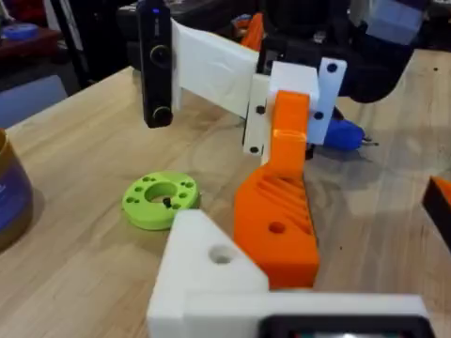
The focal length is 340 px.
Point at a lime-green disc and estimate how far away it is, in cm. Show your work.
Location: (147, 211)
Opposite edges: (122, 200), (199, 200)
Size in the image = 199 - 122 = 77 px
Physical size ≈ 8.7 cm
Depth = focal length × physical size / size in the image = 340 × 8.7 / 77 = 38.4 cm
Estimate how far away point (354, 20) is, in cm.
35.3
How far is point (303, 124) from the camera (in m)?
0.198
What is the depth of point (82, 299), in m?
0.317
